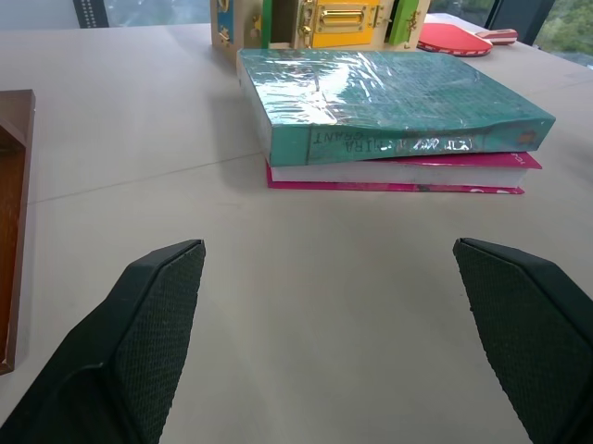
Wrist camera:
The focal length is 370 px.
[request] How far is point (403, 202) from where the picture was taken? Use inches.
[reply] 11.6 inches
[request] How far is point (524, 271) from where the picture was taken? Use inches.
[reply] 2.9 inches
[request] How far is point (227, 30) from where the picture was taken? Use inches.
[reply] 17.9 inches
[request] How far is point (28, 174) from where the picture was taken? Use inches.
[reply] 10.8 inches
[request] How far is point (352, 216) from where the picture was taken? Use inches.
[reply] 10.8 inches
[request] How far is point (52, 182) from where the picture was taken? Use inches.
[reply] 10.7 inches
